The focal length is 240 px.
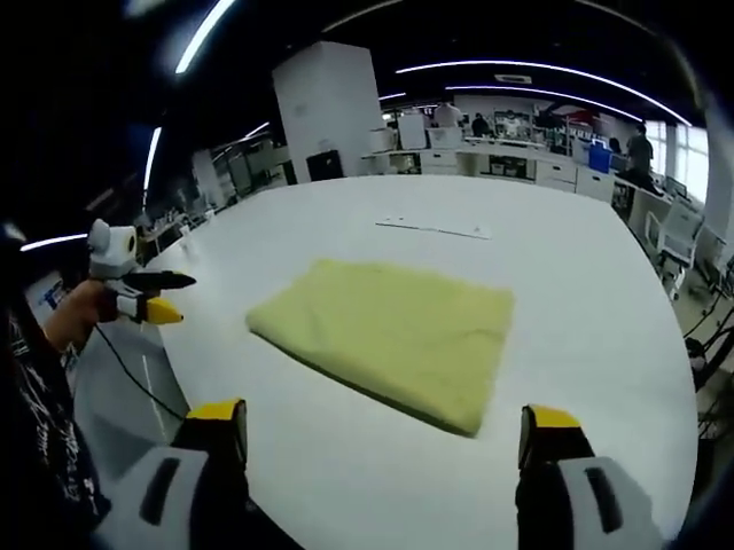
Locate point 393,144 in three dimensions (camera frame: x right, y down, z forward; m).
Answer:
(0.160, -1.682, 2.338)

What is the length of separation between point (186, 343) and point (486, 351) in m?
0.511

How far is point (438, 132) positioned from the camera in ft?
6.373

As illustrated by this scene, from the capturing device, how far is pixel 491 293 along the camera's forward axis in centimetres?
32.8

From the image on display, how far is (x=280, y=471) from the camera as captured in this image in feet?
0.581

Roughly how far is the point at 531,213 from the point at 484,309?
45.1 cm

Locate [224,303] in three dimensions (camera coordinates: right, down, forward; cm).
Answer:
(-33.3, 1.8, 44.2)

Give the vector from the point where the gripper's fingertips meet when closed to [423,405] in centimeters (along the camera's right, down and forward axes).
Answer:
(3.3, 5.5, 9.4)

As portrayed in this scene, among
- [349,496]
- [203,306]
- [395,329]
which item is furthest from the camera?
[203,306]

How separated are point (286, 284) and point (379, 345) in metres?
0.252

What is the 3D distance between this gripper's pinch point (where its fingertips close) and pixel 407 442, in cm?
10.5

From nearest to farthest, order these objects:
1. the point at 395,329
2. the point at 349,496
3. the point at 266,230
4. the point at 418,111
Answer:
the point at 349,496 < the point at 395,329 < the point at 266,230 < the point at 418,111

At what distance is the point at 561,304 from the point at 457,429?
0.246 metres

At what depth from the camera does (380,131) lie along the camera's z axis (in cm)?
221.8

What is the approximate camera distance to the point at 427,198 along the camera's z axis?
0.730 metres

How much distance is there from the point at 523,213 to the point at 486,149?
2.017m

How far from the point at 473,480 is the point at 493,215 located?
59.2 cm

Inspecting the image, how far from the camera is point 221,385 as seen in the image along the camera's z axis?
0.270 m

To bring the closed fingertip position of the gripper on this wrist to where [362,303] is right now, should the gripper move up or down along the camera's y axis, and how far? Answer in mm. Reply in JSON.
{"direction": "up", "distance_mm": 42}

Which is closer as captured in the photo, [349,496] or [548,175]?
[349,496]

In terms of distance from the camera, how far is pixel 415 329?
0.303m

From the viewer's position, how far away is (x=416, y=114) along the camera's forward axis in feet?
6.391

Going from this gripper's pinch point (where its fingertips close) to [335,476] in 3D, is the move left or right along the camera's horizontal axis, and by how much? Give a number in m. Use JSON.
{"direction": "left", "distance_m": 0.052}

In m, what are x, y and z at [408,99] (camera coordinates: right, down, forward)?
(0.765, -5.139, 4.781)

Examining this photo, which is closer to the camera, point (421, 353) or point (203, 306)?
point (421, 353)

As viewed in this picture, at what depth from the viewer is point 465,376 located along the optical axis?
0.781 ft

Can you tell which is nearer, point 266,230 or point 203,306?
point 203,306
